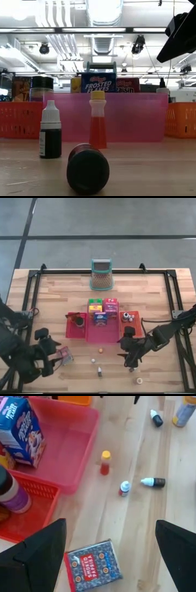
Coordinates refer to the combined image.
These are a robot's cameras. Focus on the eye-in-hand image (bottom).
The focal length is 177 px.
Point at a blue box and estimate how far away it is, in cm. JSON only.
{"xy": [21, 431], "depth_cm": 30.6}
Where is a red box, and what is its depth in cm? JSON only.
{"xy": [94, 565], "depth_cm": 27.8}
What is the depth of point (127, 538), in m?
0.337
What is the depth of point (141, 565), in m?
0.319
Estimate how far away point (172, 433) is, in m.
0.431
